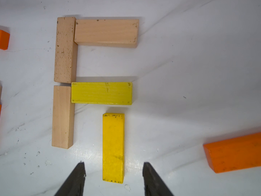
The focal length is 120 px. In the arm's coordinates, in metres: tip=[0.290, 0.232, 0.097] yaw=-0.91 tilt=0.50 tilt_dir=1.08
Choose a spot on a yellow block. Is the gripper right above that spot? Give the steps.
Yellow block: pixel (113, 146)
Going straight down, the gripper lands at: (124, 141)
Error right in the picture ≈ -0.015 m
Error up in the picture ≈ -0.008 m
Picture right, in the arm's axes = (cos(yaw), sin(yaw)) = (cos(-0.91), sin(-0.91)) = (0.614, -0.790)
Picture up, in the arm's axes = (-sin(yaw), cos(yaw)) = (0.790, 0.614)
Move = error right × picture right + error up × picture up = -0.015 × (0.614, -0.790) + (-0.008) × (0.790, 0.614) = (-0.016, 0.007) m
Target = tip + move = (0.290, 0.232) + (-0.016, 0.007) = (0.274, 0.239) m
Length of the move = √((-0.016)² + 0.007²) = 0.017 m
Lined up (within 0.02 m)? 0.017 < 0.02, so yes
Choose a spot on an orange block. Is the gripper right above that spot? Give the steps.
Orange block: pixel (247, 149)
Going straight down, the gripper lands at: (124, 141)
Error right in the picture ≈ 0.138 m
Error up in the picture ≈ 0.002 m
Picture right, in the arm's axes = (cos(yaw), sin(yaw)) = (cos(-0.91), sin(-0.91)) = (0.614, -0.790)
Picture up, in the arm's axes = (-sin(yaw), cos(yaw)) = (0.790, 0.614)
Move = error right × picture right + error up × picture up = 0.138 × (0.614, -0.790) + 0.002 × (0.790, 0.614) = (0.086, -0.108) m
Target = tip + move = (0.290, 0.232) + (0.086, -0.108) = (0.376, 0.124) m
Length of the move = √(0.086² + (-0.108)²) = 0.138 m
Lined up (within 0.02 m)? 0.138 ≥ 0.02, so no
